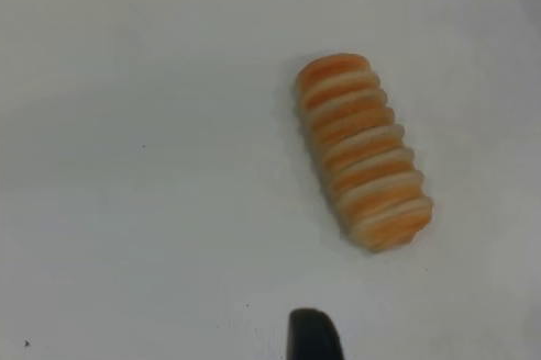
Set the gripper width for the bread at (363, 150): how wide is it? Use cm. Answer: 6.5 cm
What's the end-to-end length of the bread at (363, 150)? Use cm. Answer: 14.6 cm
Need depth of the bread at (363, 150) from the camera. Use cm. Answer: 46.3 cm
